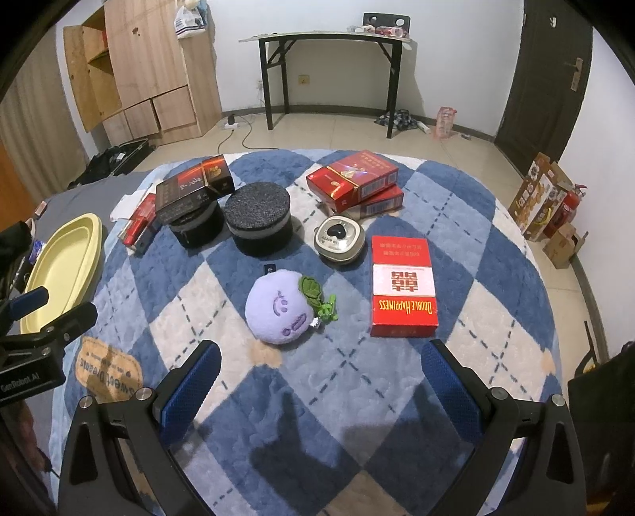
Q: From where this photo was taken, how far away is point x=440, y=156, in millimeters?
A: roughly 1438 millimeters
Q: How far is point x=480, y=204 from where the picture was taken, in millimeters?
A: roughly 307 millimeters
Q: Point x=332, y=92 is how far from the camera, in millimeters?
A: roughly 1643 millimeters
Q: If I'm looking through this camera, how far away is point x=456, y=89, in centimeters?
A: roughly 139 centimeters
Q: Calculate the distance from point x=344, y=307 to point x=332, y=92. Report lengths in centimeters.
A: roughly 209 centimeters
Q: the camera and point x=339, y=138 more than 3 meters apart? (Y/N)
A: N
